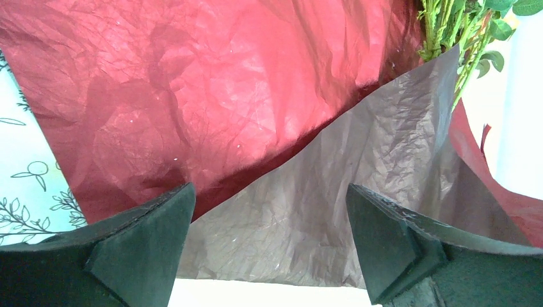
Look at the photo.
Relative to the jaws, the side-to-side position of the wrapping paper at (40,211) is 9.3 cm to the left.
